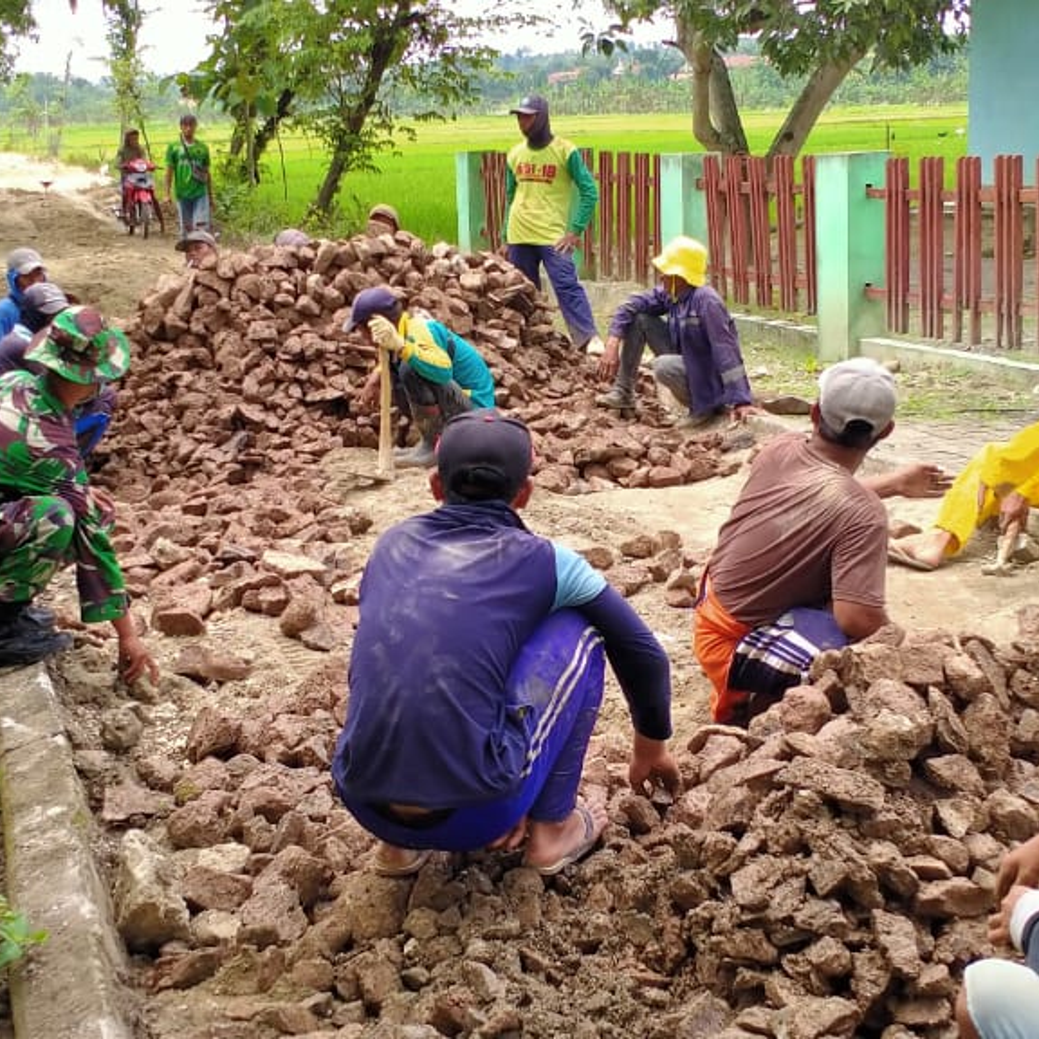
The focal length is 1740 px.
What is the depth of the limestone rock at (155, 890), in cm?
376.6
